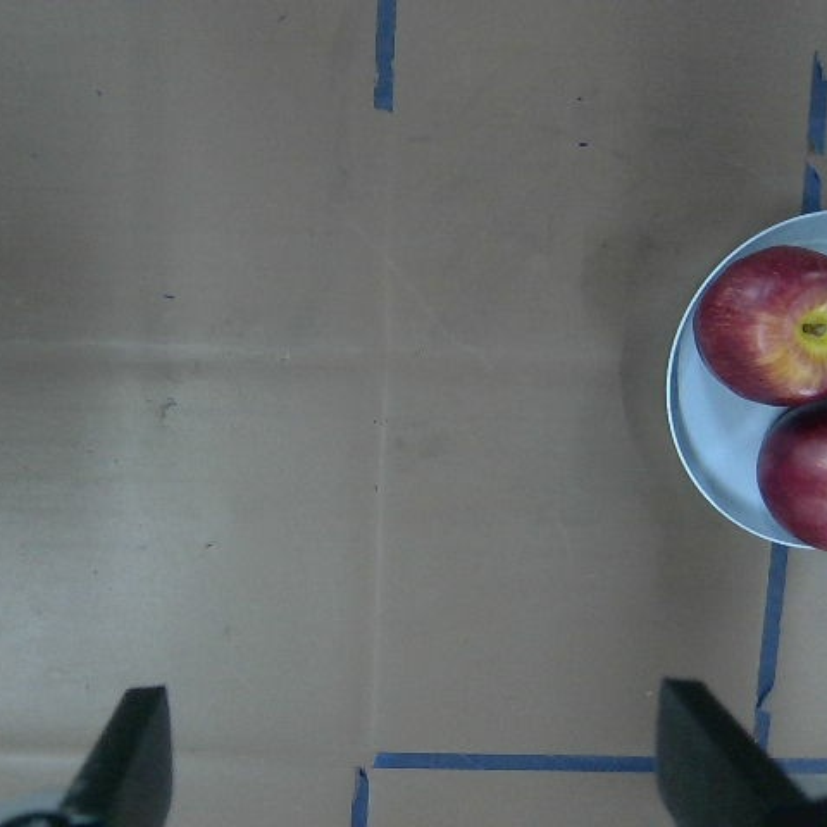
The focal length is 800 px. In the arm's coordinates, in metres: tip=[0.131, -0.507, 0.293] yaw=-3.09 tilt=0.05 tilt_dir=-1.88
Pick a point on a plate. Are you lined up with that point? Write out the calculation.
Plate: at (719, 429)
Going straight down, the gripper lands at: (366, 489)
Gap right in the picture ≈ 0.196 m
Gap up in the picture ≈ 0.029 m
Picture right, in the arm's axes = (cos(yaw), sin(yaw)) = (cos(-3.09), sin(-3.09)) = (-0.999, -0.052)
Picture up, in the arm's axes = (-sin(yaw), cos(yaw)) = (0.052, -0.999)
Move = gap right × picture right + gap up × picture up = 0.196 × (-0.999, -0.052) + 0.029 × (0.052, -0.999) = (-0.194, -0.039) m
New position = tip + move = (0.131, -0.507) + (-0.194, -0.039) = (-0.063, -0.546) m
Distance to move = √((-0.194)² + (-0.039)²) = 0.198 m
Lined up (within 0.02 m)? 0.198 ≥ 0.02, so no
